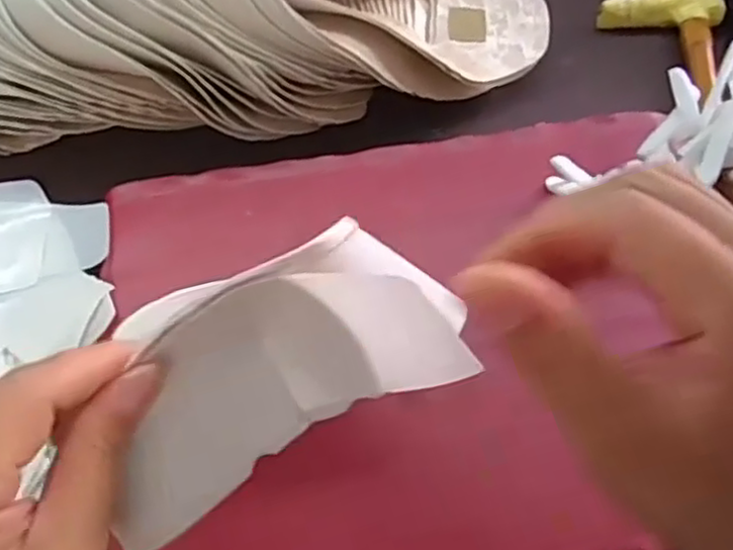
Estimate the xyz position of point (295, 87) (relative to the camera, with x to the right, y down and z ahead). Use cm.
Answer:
(-5.1, -13.4, 50.1)

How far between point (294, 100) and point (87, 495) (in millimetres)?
364

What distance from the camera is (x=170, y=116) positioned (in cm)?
51.3

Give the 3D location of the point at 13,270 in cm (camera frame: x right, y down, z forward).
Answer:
(-24.0, -0.3, 46.8)

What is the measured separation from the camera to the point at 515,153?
48.9 cm

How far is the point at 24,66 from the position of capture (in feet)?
1.520

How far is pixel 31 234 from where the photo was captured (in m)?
0.484

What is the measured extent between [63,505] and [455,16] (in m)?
0.493

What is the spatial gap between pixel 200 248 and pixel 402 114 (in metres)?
0.215

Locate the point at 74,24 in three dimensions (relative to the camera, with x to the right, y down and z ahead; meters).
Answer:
(-0.191, -0.163, 0.454)

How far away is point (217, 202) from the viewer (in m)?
0.470

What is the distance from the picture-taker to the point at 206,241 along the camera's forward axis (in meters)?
0.458

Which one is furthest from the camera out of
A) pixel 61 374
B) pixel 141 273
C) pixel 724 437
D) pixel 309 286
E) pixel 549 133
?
pixel 549 133

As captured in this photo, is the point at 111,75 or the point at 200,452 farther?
the point at 111,75

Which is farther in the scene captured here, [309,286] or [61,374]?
[309,286]

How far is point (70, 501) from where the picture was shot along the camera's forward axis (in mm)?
188

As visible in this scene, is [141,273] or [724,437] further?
[141,273]

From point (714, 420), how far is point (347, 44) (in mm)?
385

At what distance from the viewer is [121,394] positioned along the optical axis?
20.4cm

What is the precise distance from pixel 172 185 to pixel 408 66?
195 mm

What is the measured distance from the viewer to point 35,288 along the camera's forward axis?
0.459 m

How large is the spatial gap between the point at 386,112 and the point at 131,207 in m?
0.219

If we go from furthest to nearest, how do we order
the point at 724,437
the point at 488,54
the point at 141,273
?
the point at 488,54 > the point at 141,273 > the point at 724,437
